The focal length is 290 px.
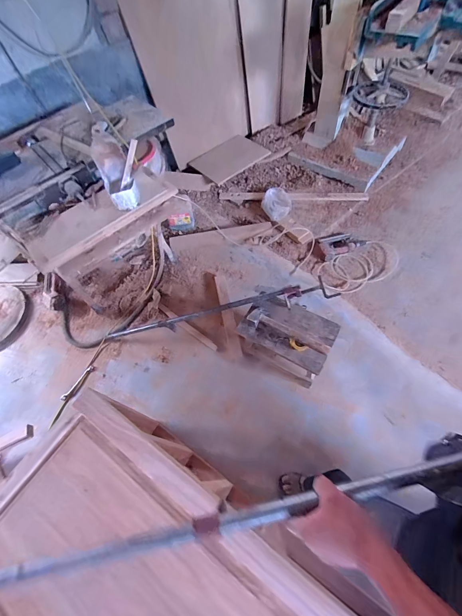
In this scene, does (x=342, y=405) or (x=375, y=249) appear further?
(x=375, y=249)

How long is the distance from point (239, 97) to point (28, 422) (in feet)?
7.690

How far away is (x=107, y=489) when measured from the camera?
65.7cm

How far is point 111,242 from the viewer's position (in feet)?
3.274

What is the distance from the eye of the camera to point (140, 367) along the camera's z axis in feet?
4.697

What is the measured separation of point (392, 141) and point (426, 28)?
2.483 feet

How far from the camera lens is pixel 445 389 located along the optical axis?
123.3cm

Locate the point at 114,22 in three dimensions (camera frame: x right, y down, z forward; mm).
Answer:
(-576, -1414, 1422)

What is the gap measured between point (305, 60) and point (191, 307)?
2.046 meters

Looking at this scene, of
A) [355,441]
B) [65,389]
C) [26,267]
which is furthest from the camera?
[26,267]

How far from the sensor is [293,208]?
1.973 metres

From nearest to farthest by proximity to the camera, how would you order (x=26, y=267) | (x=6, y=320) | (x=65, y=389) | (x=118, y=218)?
(x=118, y=218), (x=65, y=389), (x=6, y=320), (x=26, y=267)

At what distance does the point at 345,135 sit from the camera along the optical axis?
6.556 feet

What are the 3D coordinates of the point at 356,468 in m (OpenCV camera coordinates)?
(0.501, 0.641, 1.146)

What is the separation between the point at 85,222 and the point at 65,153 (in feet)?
1.142

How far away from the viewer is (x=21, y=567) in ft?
1.530

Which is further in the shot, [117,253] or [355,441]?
[355,441]

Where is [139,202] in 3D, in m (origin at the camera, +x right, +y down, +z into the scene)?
(-0.313, -0.364, 0.986)

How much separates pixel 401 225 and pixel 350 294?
67.8 centimetres

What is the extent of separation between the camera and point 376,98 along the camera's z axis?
72.27 inches

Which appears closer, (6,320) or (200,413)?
(200,413)

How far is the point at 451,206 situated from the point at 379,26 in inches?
44.96

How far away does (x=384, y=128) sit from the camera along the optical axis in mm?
2023
